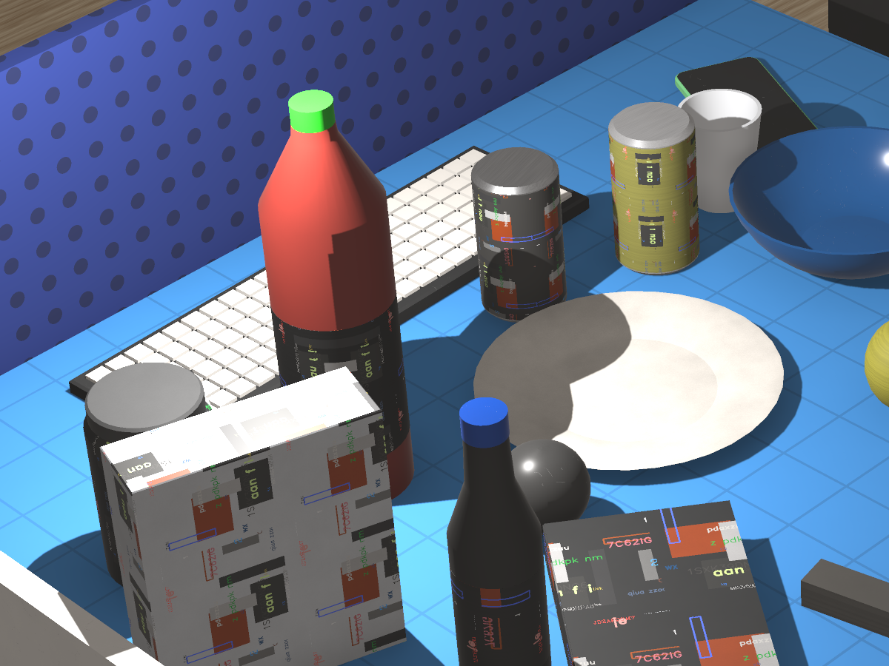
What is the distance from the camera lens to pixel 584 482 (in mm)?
2241

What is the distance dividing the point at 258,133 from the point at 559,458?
48.2 centimetres

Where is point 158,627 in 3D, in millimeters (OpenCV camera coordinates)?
(-183, 189, 2084)

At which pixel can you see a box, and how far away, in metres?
(260,530), 2.081 metres

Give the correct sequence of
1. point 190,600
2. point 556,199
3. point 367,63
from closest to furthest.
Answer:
point 190,600 < point 556,199 < point 367,63

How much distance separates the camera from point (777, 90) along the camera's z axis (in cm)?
273.1

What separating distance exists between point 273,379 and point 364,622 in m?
0.32

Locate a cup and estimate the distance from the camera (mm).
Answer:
(721, 140), 2547 mm

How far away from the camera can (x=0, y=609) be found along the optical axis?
6.867 feet

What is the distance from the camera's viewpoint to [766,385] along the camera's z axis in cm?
237.3

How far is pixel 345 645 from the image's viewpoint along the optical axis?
7.091 ft

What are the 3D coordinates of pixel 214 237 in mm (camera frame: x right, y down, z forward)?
(-183, -76, 2592)

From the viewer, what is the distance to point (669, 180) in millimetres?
2476

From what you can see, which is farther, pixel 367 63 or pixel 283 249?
pixel 367 63

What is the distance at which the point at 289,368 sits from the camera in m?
2.26

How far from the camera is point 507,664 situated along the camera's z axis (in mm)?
2074

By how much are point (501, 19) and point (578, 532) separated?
0.65 metres

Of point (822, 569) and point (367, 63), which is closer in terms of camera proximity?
point (822, 569)

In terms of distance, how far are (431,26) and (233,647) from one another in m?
0.73
